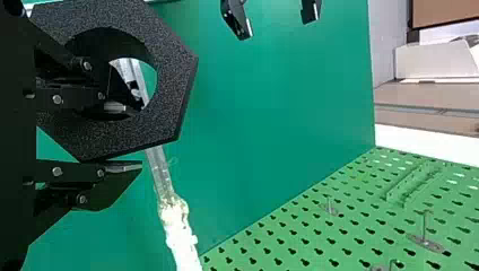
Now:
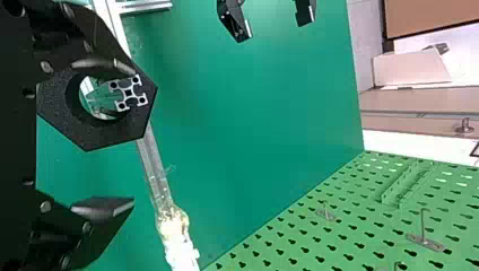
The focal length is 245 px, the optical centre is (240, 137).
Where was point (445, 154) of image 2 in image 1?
[461, 154]
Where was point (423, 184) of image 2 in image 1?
[431, 184]
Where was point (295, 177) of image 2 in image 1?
[301, 170]
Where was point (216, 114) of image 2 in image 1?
[224, 105]
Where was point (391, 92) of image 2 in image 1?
[412, 85]
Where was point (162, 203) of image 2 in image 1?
[163, 192]
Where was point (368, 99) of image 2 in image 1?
[387, 93]
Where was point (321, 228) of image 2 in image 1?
[323, 221]
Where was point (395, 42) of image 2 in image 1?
[422, 32]
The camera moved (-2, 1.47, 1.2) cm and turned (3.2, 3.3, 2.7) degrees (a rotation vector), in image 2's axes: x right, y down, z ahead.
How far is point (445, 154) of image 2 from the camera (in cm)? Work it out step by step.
Same point in image 1: (461, 154)
Lens distortion: small
Corrected for the turn = (461, 154) rotated by (-3.2, -3.3, -2.7) degrees = (438, 157)
Parallax in x = 438 − 445 = -7 px, too small to triangulate
Depth ≈ 104.6 cm
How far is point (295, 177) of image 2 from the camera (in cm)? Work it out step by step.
Same point in image 1: (301, 170)
Lens distortion: small
Corrected for the turn = (301, 170) rotated by (-3.2, -3.3, -2.7) degrees = (288, 181)
Parallax in x = 288 − 295 = -7 px, too small to triangulate
Depth ≈ 87.4 cm
